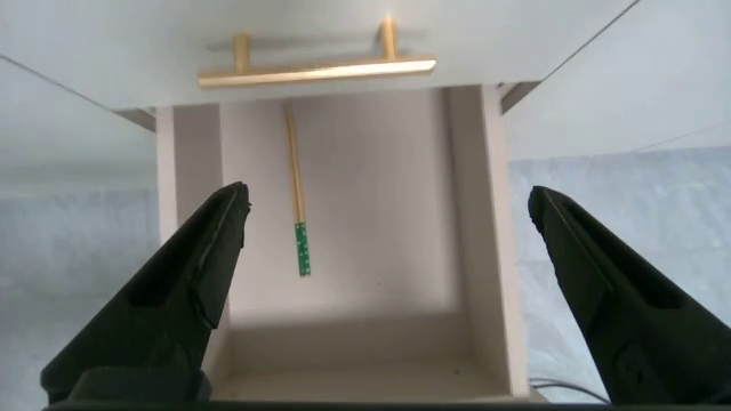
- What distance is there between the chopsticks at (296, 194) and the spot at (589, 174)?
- approximately 70.4 centimetres
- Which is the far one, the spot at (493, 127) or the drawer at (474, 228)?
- the drawer at (474, 228)
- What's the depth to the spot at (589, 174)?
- approximately 85.2 centimetres
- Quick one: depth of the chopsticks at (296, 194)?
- approximately 50.4 centimetres
